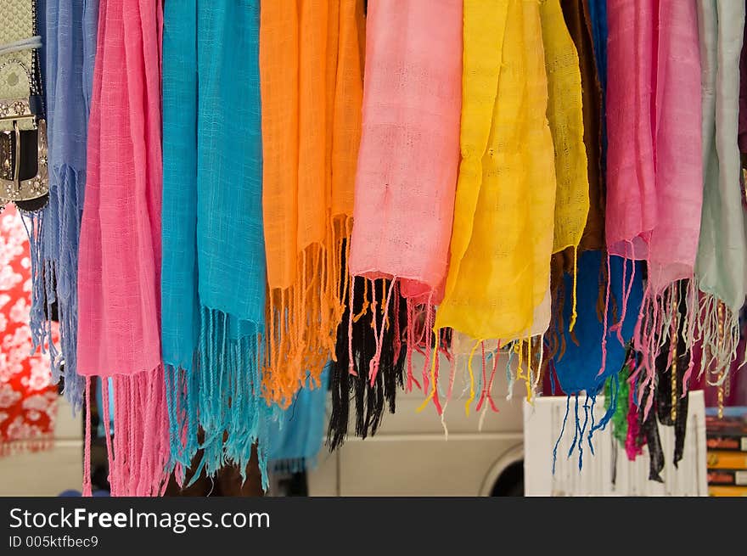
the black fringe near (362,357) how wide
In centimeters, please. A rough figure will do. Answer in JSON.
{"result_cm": 6}
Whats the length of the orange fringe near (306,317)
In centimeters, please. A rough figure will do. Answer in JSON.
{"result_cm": 18}
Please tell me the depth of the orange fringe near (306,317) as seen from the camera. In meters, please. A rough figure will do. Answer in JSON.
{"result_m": 1.04}
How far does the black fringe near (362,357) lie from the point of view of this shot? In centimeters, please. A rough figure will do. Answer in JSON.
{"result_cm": 107}
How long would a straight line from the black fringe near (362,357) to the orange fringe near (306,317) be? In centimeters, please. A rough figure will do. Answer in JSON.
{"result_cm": 7}
